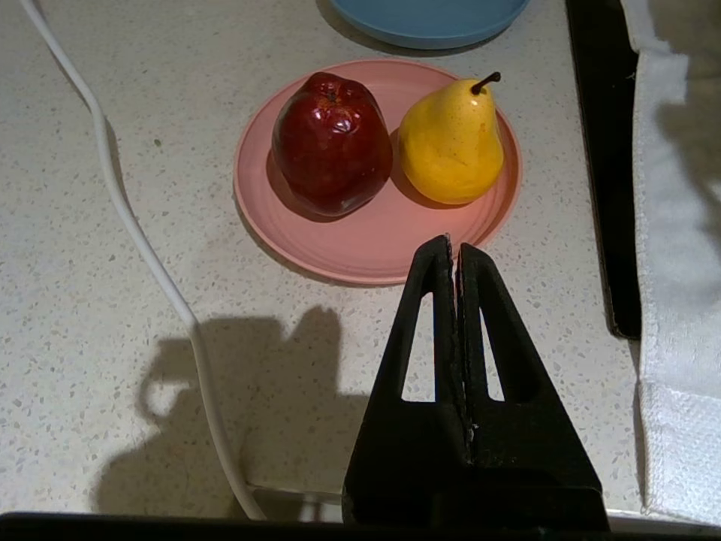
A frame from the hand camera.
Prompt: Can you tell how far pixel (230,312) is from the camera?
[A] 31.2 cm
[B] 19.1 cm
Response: A

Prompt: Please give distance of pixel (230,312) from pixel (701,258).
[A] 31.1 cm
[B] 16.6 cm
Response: A

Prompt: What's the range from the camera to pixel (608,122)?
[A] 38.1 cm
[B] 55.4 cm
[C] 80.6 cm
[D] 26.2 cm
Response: A

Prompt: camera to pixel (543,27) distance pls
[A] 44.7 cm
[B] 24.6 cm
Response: A

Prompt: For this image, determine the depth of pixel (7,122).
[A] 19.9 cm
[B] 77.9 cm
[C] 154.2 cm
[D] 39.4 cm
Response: D

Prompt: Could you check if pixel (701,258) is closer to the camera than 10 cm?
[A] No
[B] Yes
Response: A

